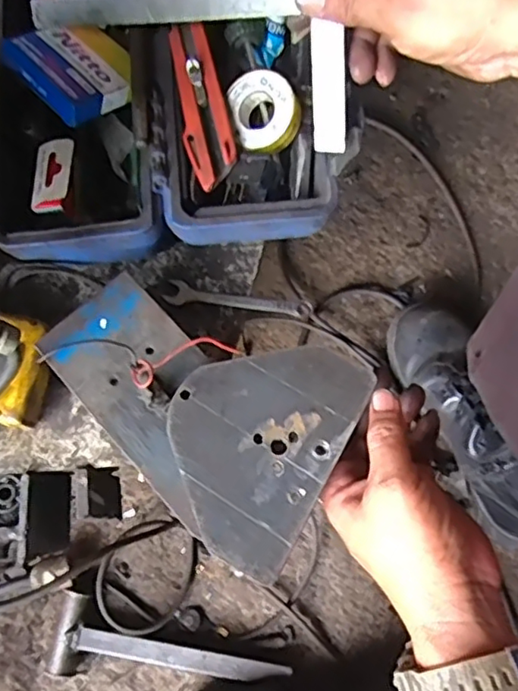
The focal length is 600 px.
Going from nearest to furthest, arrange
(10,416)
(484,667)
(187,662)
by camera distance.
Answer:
(484,667)
(10,416)
(187,662)

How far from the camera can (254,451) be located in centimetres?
37.0

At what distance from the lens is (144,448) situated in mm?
381

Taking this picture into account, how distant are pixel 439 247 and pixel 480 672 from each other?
22.94 inches

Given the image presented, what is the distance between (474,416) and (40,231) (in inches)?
18.17

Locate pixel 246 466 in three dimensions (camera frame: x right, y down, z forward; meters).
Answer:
(-0.008, 0.073, 0.367)

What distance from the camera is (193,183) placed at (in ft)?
1.33

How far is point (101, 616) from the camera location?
63.5 cm

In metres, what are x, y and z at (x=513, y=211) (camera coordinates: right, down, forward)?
(0.336, -0.178, 0.802)

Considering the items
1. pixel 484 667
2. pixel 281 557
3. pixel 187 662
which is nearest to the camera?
pixel 484 667

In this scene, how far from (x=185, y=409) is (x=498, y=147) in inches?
25.69

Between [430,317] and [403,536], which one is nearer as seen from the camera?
[403,536]

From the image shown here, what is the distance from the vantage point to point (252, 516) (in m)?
0.36

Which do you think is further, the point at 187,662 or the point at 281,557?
the point at 187,662

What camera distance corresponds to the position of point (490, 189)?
81.2 cm

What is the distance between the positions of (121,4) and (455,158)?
56.4cm

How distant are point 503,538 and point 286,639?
26.1 cm

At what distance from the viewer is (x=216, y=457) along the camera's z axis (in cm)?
36.8

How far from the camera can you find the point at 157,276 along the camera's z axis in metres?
0.46

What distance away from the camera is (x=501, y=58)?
309 mm

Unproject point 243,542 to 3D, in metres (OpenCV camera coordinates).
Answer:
(-0.009, 0.114, 0.355)

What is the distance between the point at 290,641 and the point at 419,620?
40.2cm

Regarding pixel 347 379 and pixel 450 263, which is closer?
pixel 347 379
